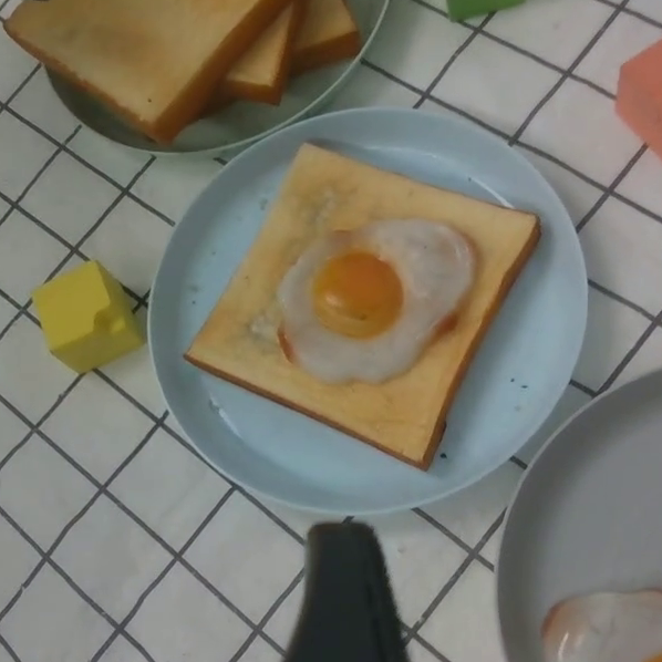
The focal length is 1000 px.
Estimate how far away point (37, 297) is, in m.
0.468
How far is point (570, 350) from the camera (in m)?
0.403
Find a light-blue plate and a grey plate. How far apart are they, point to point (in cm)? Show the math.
Light-blue plate: at (278, 452), depth ≈ 44.2 cm
Grey plate: at (612, 513), depth ≈ 39.1 cm
Offset in the image plane ≈ 12.6 cm
Depth offset = 44.2 − 39.1 = 5.1 cm
Straight-line distance = √(offset in the image plane² + depth offset²) = √(12.6² + 5.1²) = 13.6 cm
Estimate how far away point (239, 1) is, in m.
0.463
